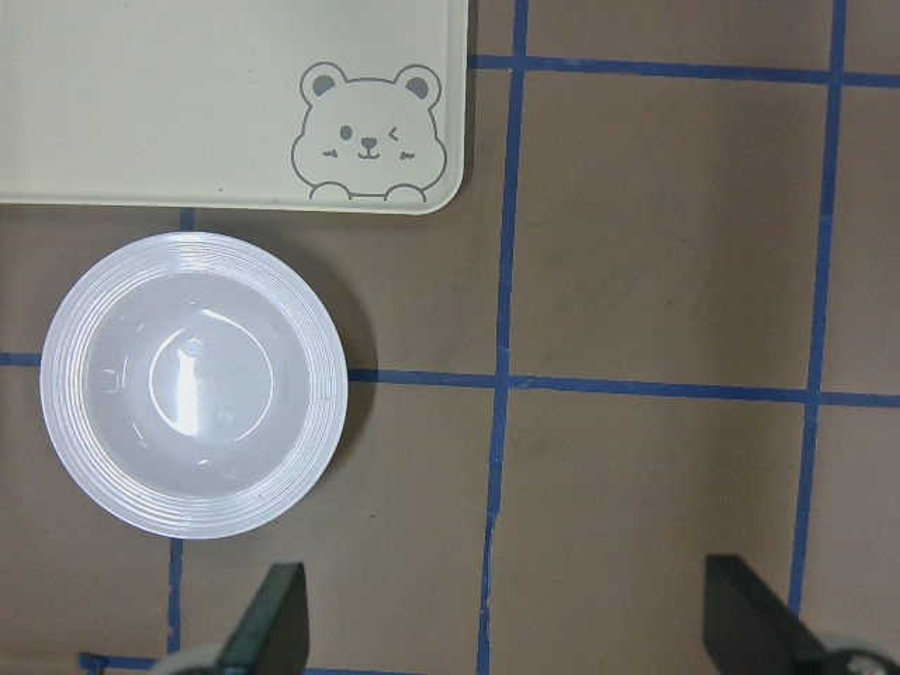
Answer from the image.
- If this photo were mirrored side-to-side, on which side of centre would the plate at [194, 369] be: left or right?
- Right.
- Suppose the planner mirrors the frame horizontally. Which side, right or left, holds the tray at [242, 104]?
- Right.
